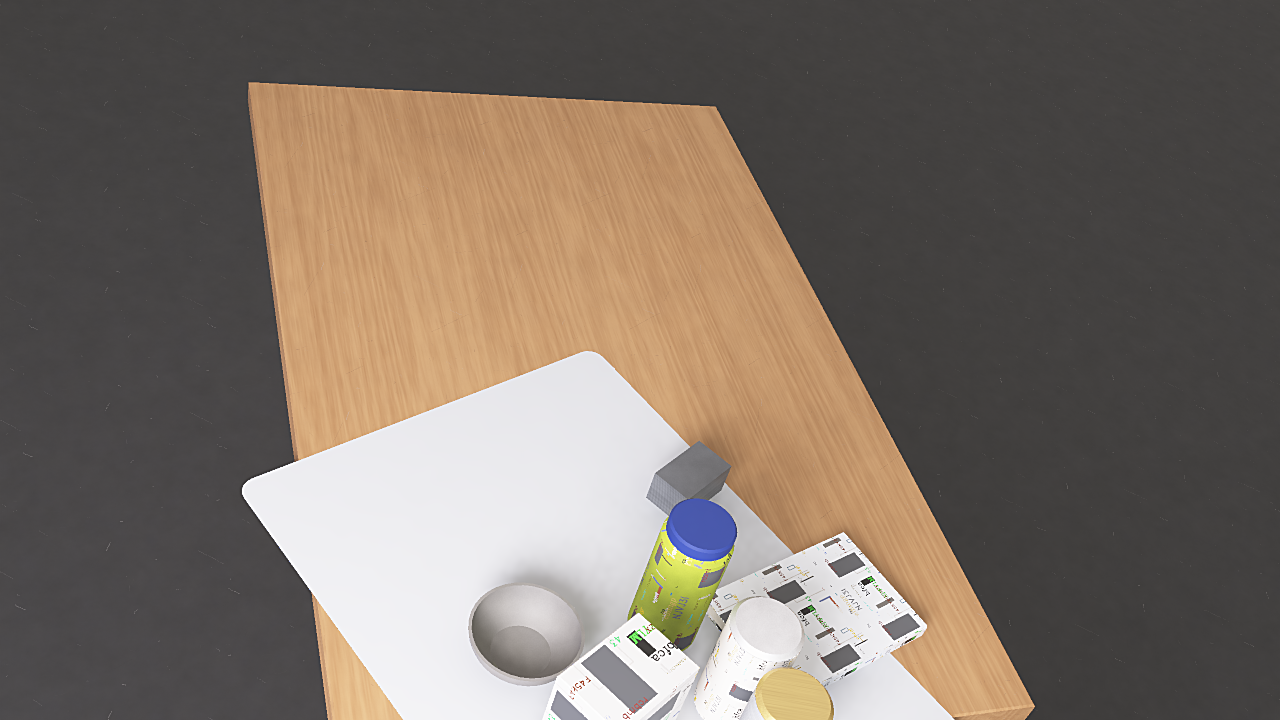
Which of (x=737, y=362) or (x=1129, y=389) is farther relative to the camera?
(x=1129, y=389)

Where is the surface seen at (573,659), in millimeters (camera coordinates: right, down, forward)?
(-58, 261, 1173)

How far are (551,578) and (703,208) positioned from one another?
2.182ft

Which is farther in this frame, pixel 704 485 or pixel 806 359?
pixel 806 359

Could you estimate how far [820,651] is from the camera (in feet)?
4.14

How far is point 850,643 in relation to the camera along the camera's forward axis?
1276 mm

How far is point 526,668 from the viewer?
46.60 inches

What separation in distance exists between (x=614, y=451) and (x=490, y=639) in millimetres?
282

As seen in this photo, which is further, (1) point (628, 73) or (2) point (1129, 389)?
(1) point (628, 73)

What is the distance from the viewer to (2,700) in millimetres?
2011

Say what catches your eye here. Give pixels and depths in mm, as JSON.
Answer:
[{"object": "jar", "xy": [685, 569], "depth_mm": 1148}, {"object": "bowl", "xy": [525, 633], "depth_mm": 1210}]

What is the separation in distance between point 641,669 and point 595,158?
0.92 meters

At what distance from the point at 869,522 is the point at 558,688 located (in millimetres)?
521

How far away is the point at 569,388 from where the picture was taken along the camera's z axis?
146.0cm

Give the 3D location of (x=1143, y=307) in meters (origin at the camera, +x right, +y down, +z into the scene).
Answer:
(1.317, -0.137, 3.528)

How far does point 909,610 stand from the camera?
4.344 feet

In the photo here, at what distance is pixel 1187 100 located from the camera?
450.9 cm

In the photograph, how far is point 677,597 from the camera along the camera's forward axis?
1.17 meters
